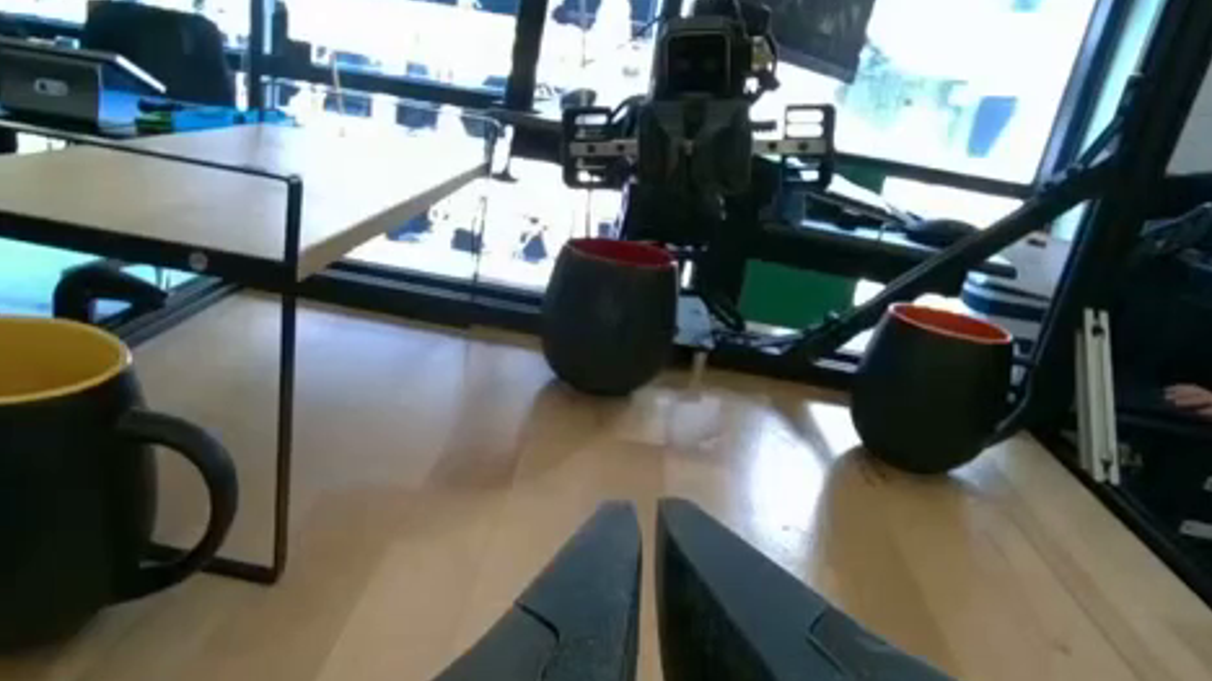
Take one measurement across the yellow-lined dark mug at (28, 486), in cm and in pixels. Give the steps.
Physical size ≈ 12.6 cm
Endpoints: (28, 319), (28, 646)
Size in pixels = 646 − 319 = 327 px
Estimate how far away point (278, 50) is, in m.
2.512
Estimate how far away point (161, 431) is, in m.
0.301
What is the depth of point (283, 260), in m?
0.318
